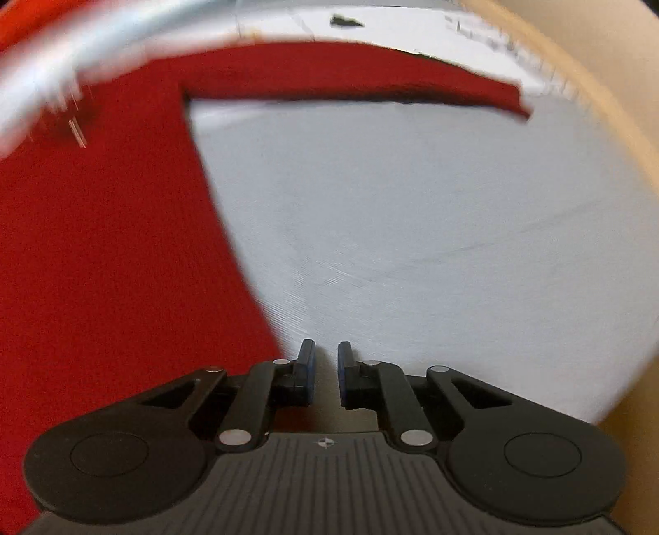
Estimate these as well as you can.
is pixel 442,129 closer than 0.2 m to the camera No.
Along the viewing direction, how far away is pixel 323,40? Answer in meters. Maybe 0.353 m.
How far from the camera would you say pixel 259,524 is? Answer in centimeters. 3.6 cm from the camera.
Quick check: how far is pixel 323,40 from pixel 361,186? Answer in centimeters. About 28.7 cm.
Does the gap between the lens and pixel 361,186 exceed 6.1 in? Yes.
